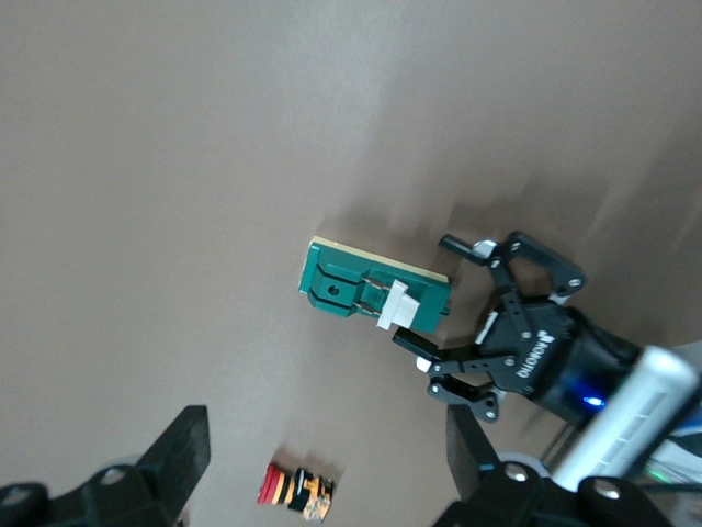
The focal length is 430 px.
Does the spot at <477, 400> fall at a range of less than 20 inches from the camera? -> Yes
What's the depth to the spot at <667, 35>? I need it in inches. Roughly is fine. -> 11 inches
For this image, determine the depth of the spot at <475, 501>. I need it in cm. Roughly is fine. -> 9 centimeters
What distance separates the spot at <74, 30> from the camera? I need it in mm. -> 317 millimeters
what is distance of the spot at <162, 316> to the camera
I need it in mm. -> 397 millimeters
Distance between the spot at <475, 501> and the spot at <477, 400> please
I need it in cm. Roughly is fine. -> 25 centimeters
